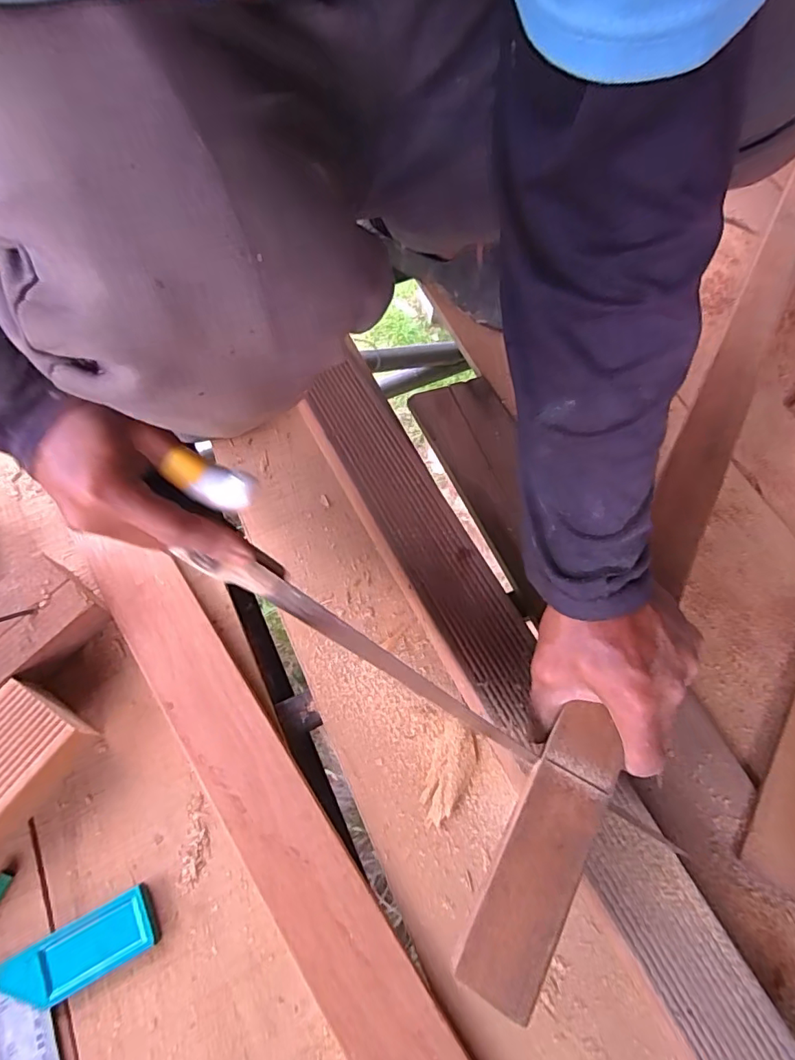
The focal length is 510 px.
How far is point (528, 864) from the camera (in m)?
0.28
